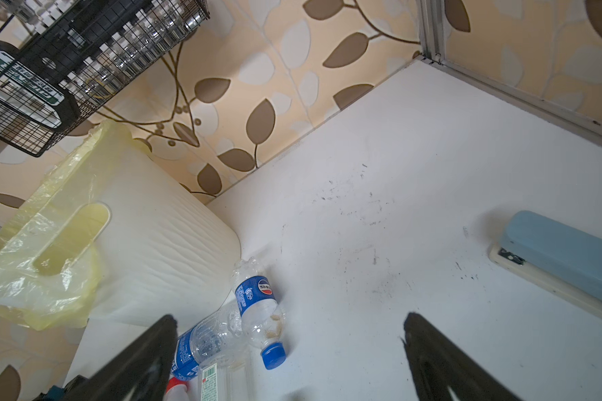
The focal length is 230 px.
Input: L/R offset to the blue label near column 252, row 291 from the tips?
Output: 2.2 in to the left
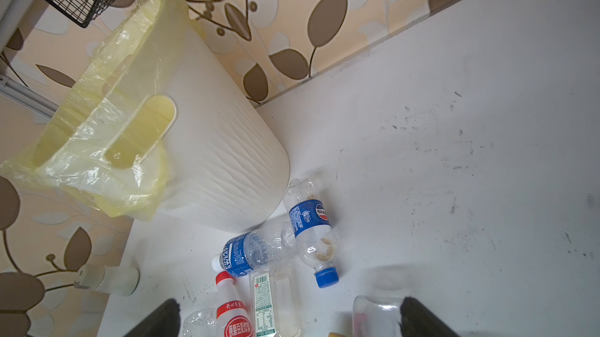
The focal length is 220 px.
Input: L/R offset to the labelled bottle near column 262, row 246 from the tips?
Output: 1.7 in to the left
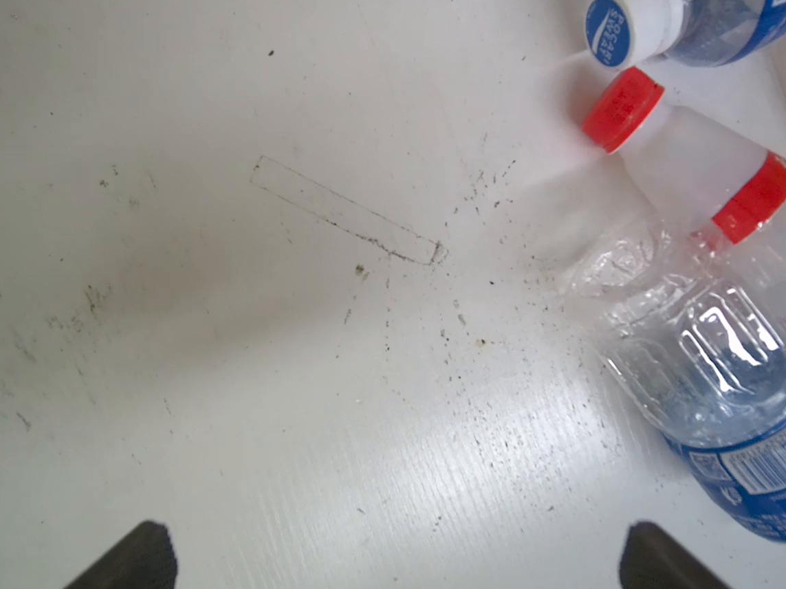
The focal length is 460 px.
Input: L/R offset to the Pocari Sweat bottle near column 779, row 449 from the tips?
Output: 5.2 in to the right
